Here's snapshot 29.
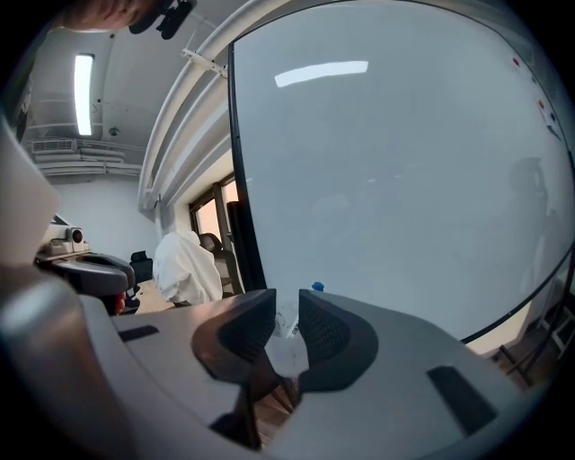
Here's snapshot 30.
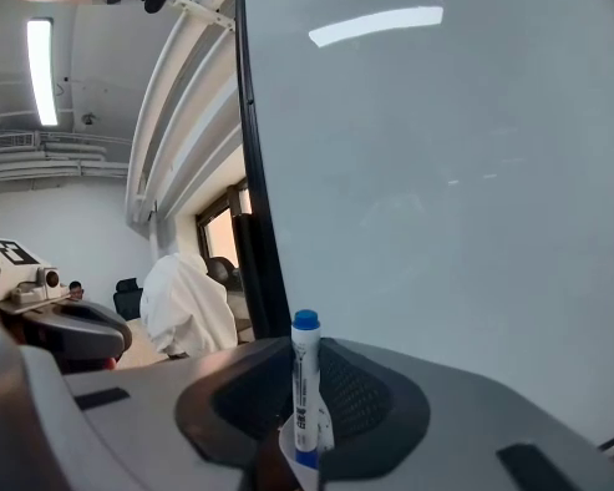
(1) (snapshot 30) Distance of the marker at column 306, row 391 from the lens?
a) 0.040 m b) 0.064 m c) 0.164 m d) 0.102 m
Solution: d) 0.102 m
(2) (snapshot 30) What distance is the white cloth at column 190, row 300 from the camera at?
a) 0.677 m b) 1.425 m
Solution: a) 0.677 m
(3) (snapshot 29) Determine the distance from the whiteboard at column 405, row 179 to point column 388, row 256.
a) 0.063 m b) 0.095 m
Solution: b) 0.095 m
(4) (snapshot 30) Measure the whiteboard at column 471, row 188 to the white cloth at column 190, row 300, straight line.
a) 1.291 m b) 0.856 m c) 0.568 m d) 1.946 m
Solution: b) 0.856 m
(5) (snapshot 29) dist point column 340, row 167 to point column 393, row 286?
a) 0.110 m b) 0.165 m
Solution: b) 0.165 m
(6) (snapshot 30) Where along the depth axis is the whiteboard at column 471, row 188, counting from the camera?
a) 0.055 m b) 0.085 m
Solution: b) 0.085 m
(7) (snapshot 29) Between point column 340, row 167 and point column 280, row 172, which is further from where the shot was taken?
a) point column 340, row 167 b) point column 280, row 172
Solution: b) point column 280, row 172
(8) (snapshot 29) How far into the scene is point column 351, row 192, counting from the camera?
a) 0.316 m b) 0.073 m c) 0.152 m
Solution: c) 0.152 m
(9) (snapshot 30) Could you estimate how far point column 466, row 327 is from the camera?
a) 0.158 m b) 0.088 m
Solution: b) 0.088 m
